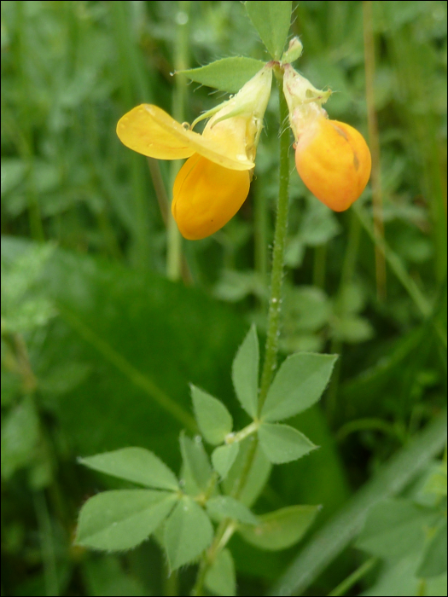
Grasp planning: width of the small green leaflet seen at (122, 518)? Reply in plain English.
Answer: 0.6 cm
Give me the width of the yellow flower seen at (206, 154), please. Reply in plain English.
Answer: Just about 1.1 cm.
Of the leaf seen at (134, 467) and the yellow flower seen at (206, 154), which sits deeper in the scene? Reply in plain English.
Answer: The leaf, I'd say.
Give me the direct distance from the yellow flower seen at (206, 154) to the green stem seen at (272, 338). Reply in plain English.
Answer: Straight line: 2.1 cm.
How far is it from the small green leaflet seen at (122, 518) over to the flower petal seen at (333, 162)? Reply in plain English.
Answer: About 4.2 cm, straight-line.
